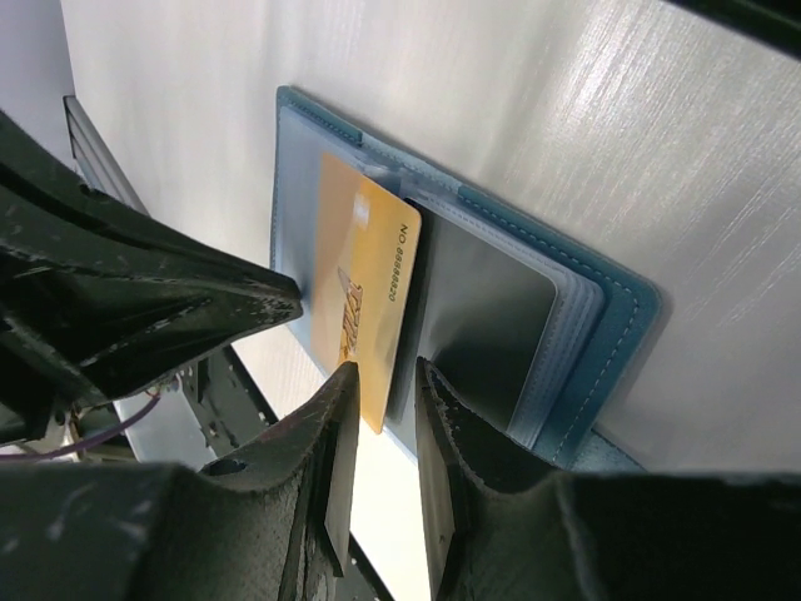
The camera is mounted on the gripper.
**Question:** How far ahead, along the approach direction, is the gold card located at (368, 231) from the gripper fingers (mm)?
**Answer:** 35

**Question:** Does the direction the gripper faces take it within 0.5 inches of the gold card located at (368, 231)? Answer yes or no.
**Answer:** no

